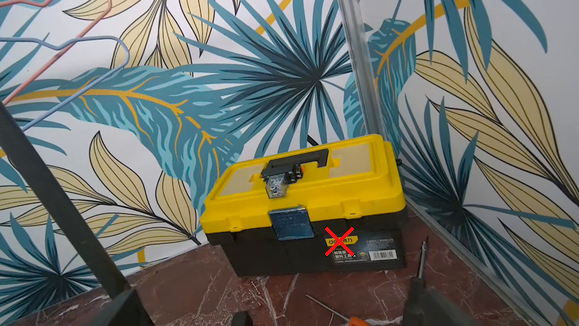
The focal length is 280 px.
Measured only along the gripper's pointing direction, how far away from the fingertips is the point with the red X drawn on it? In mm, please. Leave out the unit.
298
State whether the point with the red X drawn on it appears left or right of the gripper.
right
